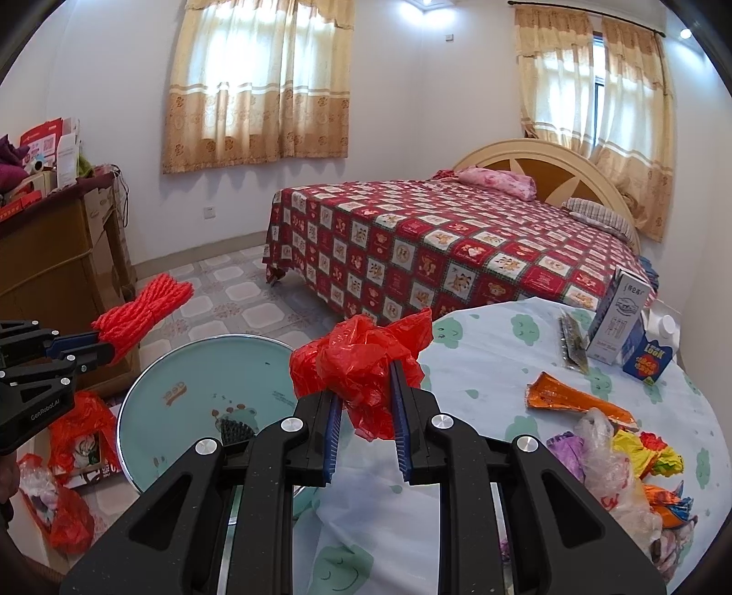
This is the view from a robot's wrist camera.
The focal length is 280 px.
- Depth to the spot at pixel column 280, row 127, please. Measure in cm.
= 179.0
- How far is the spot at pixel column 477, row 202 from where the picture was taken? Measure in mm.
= 1358
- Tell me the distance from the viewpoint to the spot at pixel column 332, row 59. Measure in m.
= 1.745
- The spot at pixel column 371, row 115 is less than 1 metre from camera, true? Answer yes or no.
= No.
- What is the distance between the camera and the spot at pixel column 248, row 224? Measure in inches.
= 81.9
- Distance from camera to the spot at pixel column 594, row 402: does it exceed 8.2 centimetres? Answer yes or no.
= Yes.
